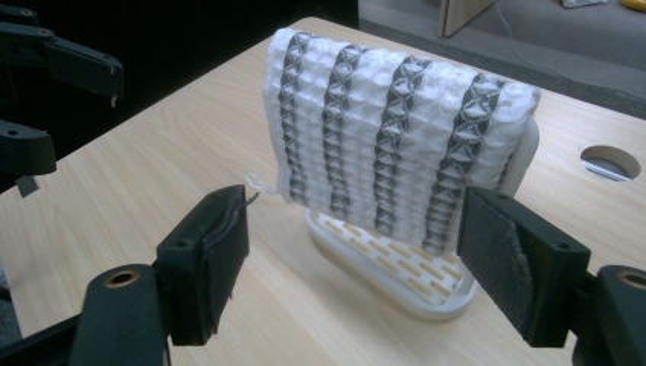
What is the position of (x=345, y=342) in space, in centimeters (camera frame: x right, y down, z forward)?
(1.8, 12.7, 26.4)

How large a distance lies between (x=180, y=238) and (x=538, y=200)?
0.345 metres

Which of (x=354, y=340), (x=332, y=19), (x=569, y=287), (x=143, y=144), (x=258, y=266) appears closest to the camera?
(x=569, y=287)

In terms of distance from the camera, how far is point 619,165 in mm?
339

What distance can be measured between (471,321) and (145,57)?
3.862 ft

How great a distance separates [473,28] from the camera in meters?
1.666

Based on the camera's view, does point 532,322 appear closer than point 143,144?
Yes

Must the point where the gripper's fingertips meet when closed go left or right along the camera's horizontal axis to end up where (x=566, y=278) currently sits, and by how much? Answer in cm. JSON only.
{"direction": "right", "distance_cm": 3.9}

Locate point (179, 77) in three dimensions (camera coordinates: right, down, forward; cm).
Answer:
(-51.7, -38.1, 119.0)

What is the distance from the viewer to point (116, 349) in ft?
0.152

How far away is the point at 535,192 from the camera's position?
324mm

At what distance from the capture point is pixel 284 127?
21.3 cm

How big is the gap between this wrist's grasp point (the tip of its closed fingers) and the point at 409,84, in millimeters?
69

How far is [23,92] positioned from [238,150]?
0.835 metres

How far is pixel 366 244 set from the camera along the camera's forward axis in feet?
0.993

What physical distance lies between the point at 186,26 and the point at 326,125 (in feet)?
3.820

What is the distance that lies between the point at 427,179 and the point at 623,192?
27.2 centimetres

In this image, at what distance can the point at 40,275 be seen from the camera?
35.2 centimetres

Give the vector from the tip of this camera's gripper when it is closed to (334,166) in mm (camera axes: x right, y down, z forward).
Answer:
(-1, -16, 94)

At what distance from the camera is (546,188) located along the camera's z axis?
0.325 meters

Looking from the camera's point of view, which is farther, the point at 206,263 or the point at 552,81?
the point at 552,81

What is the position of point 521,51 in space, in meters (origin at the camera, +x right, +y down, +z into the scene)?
(0.901, -0.595, 1.486)

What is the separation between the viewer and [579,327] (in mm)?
65

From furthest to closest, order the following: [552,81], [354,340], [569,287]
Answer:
[552,81]
[354,340]
[569,287]

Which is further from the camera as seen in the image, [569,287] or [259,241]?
[259,241]

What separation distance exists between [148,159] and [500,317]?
0.442 m

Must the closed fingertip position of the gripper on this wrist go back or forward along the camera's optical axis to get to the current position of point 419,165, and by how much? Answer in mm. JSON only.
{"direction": "forward", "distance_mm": 52}
